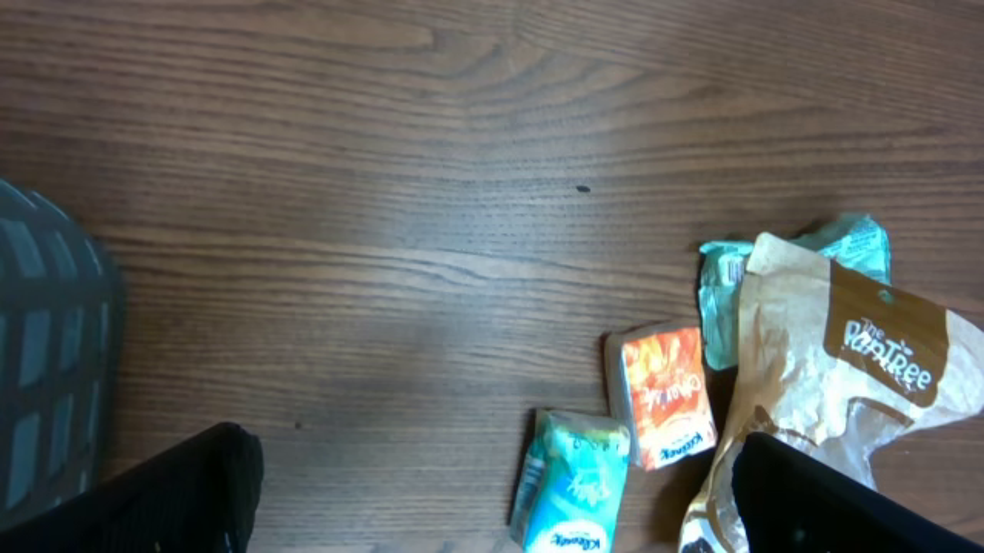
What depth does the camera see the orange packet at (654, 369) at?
About 10.9 inches from the camera.
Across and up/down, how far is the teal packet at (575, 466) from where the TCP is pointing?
I'd say 1.7 inches right and 5.0 inches down.
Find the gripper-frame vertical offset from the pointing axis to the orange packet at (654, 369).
It's 3.7 inches down.
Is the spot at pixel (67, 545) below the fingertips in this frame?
Yes.
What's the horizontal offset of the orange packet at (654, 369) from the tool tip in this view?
3.5 inches right.
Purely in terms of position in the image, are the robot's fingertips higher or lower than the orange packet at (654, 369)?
The robot's fingertips are lower in the image.
